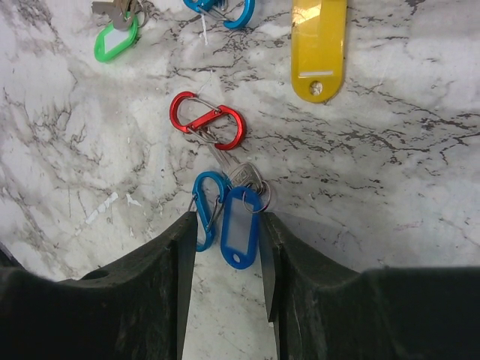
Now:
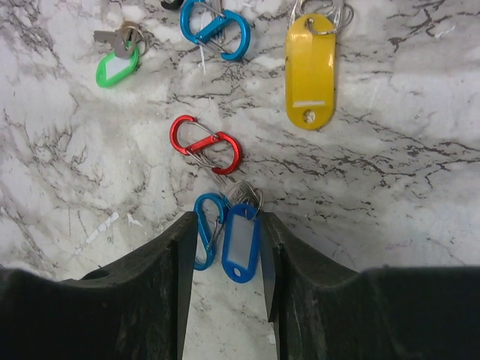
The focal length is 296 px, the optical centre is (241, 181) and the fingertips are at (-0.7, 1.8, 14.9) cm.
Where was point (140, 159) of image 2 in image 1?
[139, 137]
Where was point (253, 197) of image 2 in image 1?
[256, 181]
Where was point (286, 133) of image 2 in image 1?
[290, 107]
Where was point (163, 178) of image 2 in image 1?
[162, 156]
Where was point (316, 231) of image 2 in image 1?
[321, 211]
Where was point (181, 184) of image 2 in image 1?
[181, 163]
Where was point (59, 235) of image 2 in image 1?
[59, 215]
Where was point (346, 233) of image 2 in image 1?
[352, 213]
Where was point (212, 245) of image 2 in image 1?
[212, 225]
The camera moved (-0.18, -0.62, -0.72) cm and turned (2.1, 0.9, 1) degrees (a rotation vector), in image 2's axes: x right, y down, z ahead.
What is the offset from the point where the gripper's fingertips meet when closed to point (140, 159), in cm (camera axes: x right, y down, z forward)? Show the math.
Same point in image 1: (139, 137)
Lens distortion: small
Without the rotation = (139, 137) rotated by (-2.1, -0.9, -1) degrees = (134, 150)
Disparity in y = 150 - 159 = -9 px, too small to triangulate
Estimated depth: about 21.0 cm
Right of the camera = (x - centre x) * depth / focal length = (140 - 241) * 21.0 / 296 = -7.2 cm
Down from the camera = (y - centre y) * depth / focal length = (159 - 181) * 21.0 / 296 = -1.6 cm
From the fingertips = (right, down, depth) - fingertips = (-7.2, -1.6, 21.0) - (-0.7, 1.8, 14.9) = (-6.5, -3.4, 6.1) cm
If I closed now, would that point be between the fingertips? no
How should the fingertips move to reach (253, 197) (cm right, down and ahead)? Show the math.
Same point in image 1: (256, 181)
Lens distortion: small
Without the rotation = (256, 181) rotated by (-2.1, -0.9, -1) degrees = (251, 192)
Disparity in y = 192 - 197 = -5 px, too small to triangulate
Estimated depth: about 16.1 cm
Right of the camera = (x - centre x) * depth / focal length = (253 - 241) * 16.1 / 296 = 0.7 cm
Down from the camera = (y - centre y) * depth / focal length = (197 - 181) * 16.1 / 296 = 0.9 cm
From the fingertips = (right, down, depth) - fingertips = (0.7, 0.9, 16.1) - (-0.7, 1.8, 14.9) = (1.4, -0.9, 1.2) cm
If I closed now, would that point be between the fingertips? maybe
